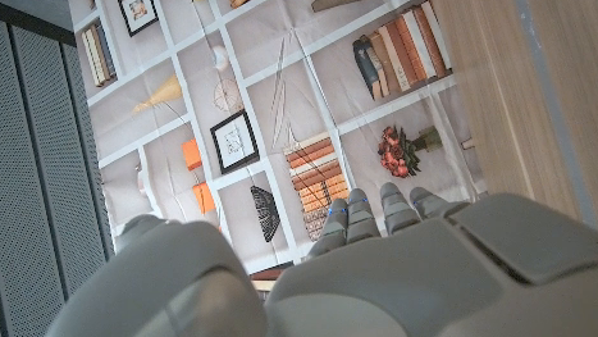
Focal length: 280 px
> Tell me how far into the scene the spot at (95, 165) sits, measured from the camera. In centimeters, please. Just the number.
151.7
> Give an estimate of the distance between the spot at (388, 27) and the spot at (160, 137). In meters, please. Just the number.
0.572
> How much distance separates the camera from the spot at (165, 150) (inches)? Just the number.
28.2
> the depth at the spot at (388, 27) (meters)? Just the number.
0.549
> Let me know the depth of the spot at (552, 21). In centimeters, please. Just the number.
21.9
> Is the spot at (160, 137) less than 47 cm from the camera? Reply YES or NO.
NO
